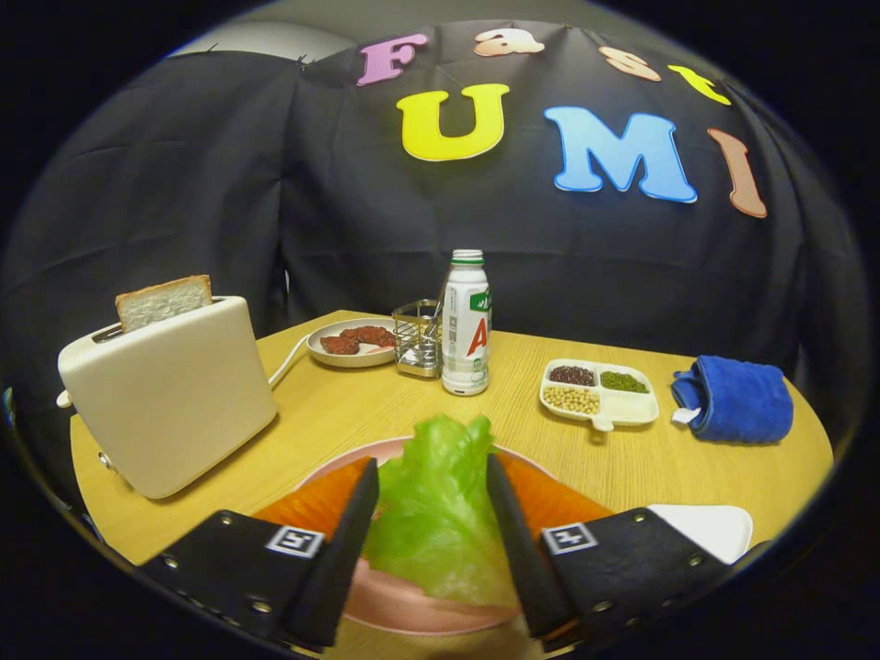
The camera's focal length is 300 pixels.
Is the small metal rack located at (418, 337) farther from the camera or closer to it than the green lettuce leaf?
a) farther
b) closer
a) farther

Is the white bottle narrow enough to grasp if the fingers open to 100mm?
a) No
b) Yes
b) Yes

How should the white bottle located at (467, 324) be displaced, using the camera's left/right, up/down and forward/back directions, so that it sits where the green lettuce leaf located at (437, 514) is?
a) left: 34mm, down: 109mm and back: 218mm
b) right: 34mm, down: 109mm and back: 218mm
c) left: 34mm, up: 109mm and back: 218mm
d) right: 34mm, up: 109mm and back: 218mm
a) left: 34mm, down: 109mm and back: 218mm

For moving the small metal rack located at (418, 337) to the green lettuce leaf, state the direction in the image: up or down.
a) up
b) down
b) down

